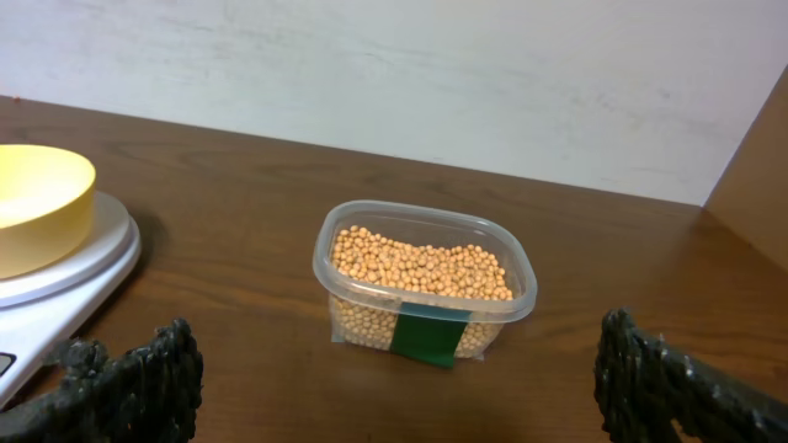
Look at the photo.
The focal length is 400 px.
Estimate the left/right move needed to align the gripper with the scale seen at [51, 297].
left by 22.8 centimetres
Estimate the left/right move needed to align the gripper with the container seen at [365, 303].
left by 1.7 centimetres
Determine if the end effector, advanced 9 centimetres along its pointing direction, would still be short of the container seen at [365, 303]. Answer yes or no.
yes
Given the gripper's current pointing direction, how far ahead of the fingertips is the scale seen at [51, 297]?
14.5 centimetres
